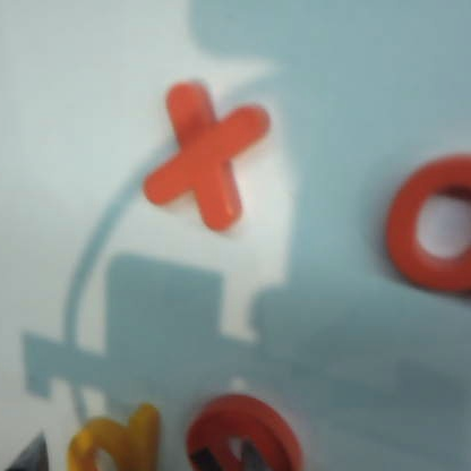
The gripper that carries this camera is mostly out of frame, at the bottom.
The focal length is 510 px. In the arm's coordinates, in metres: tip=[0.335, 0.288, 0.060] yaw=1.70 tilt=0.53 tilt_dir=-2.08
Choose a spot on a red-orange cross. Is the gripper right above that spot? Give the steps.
Red-orange cross: at (199, 168)
Going straight down, the gripper lands at: (196, 395)
Gap right in the picture: about 0.003 m
Gap up in the picture: about 0.051 m
Picture right, in the arm's axes = (cos(yaw), sin(yaw)) = (cos(1.70), sin(1.70)) = (-0.129, 0.992)
Picture up, in the arm's axes = (-sin(yaw), cos(yaw)) = (-0.992, -0.129)
Move = gap right * picture right + gap up * picture up = 0.003 * (-0.129, 0.992) + 0.051 * (-0.992, -0.129) = (-0.051, -0.004) m
Goal = tip + move = (0.335, 0.288) + (-0.051, -0.004) = (0.284, 0.284) m
Length of the move = sqrt((-0.051)^2 + (-0.004)^2) = 0.051 m
Lined up (within 0.02 m)? 0.051 >= 0.02, so no
